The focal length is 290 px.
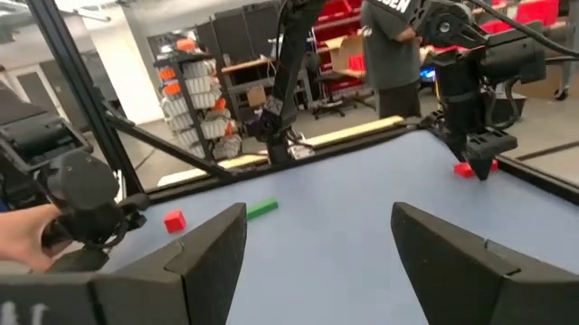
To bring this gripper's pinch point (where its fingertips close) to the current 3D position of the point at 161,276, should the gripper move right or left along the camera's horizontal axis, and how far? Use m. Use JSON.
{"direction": "left", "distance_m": 0.035}

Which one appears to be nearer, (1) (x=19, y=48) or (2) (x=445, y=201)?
(2) (x=445, y=201)

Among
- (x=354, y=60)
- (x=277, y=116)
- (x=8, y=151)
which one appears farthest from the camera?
(x=354, y=60)

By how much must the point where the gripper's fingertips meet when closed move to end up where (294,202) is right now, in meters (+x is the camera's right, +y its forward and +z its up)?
(-0.003, 0.430, -0.053)

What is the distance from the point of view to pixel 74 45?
1.797 feet

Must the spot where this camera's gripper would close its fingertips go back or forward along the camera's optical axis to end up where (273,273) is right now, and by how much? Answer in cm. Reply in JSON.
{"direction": "forward", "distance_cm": 28.1}

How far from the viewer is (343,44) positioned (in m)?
2.456

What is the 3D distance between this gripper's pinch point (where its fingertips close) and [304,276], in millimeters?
297

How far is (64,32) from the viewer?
53.3 centimetres

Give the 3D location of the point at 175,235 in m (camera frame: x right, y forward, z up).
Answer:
(-0.210, 0.529, -0.130)

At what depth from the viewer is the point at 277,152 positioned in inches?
27.17

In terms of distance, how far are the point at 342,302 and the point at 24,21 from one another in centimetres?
513.2

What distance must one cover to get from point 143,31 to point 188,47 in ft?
6.810

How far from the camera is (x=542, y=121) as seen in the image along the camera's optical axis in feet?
7.891

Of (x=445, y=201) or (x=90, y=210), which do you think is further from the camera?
(x=445, y=201)

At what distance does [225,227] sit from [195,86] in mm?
2532

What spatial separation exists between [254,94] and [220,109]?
868 millimetres

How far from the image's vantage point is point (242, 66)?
3.603 metres

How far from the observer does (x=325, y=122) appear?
140.57 inches

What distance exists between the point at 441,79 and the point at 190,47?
8.623 feet

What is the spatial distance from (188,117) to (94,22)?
9.389 feet

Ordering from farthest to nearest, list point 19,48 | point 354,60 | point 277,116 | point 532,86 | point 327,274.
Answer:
point 19,48 → point 532,86 → point 354,60 → point 277,116 → point 327,274

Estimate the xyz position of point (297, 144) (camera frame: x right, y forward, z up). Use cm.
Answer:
(1.7, 74.0, 4.8)

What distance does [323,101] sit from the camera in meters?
4.013

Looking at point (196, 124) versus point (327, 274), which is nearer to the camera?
point (327, 274)

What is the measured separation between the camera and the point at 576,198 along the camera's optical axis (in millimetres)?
375

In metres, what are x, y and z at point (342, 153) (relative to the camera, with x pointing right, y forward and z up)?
(0.121, 0.682, 0.023)
